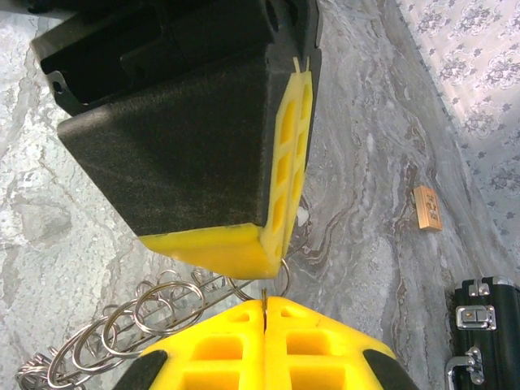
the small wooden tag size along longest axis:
61 mm.
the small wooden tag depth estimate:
426 mm.
